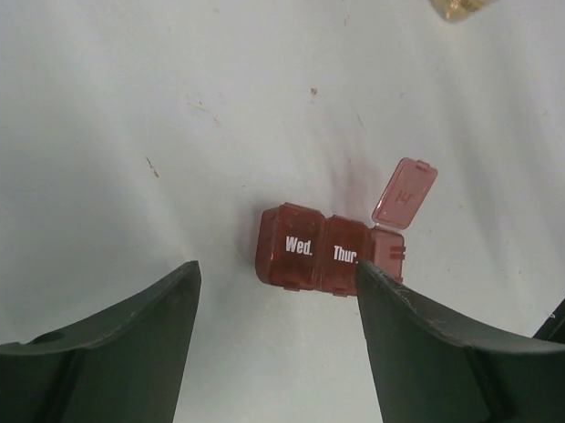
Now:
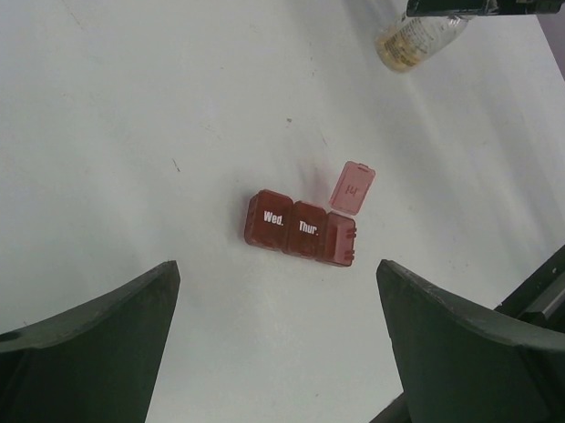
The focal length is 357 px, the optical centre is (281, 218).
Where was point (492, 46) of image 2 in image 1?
out of view
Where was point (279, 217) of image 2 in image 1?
[306, 244]
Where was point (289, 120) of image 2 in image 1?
[313, 91]
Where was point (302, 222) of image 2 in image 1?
[337, 247]
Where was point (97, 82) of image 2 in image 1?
[13, 33]
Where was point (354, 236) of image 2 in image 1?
[402, 257]
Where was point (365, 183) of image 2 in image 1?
[423, 187]
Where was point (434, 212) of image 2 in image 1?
[488, 209]
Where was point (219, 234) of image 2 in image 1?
[219, 267]
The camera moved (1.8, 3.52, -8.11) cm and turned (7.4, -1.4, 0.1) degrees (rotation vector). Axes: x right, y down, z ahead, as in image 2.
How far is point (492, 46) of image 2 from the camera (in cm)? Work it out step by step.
Match in image 1: out of view, so can't triangulate
Depth ≈ 47.7 cm
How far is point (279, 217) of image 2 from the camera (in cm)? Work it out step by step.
Match in image 1: (306, 244)
Lens distortion: small
With the camera's turn undone = (306, 244) rotated by (-7.4, 1.4, -0.1) degrees = (315, 291)
Disparity in y = 291 - 217 = 74 px
Pixels from centre = 291 - 218 = 73 px
Depth = (focal length × move down - pixels from centre × move ahead) / disparity = (357 × 3.52 - 73 × (-8.11)) / 74 = (1256.64 - (-592.03)) / 74 = 1848.67 / 74 = 25.0 cm
